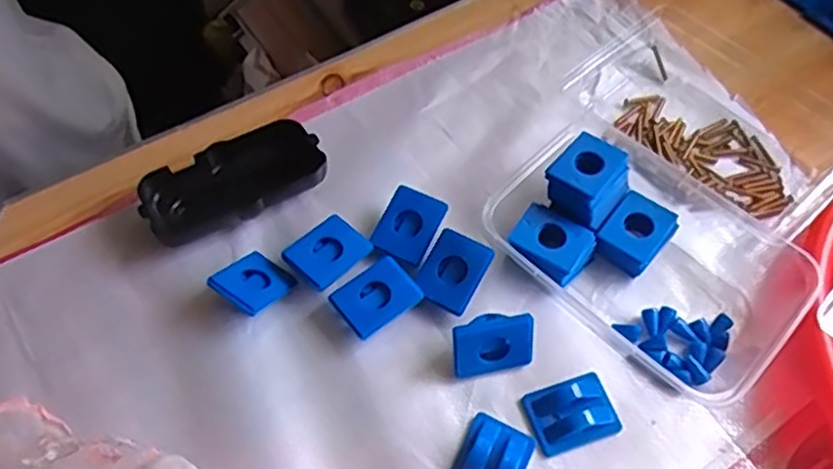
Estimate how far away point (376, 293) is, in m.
0.388
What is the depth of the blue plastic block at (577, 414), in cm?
36.5
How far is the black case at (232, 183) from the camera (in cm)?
42.9
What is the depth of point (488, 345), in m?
0.369
